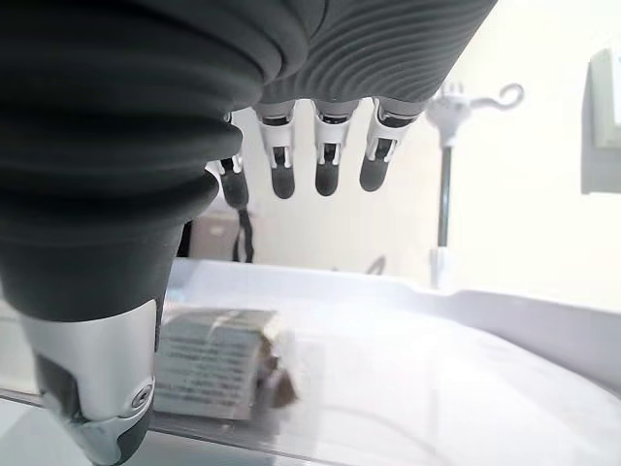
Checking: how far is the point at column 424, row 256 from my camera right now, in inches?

23.5

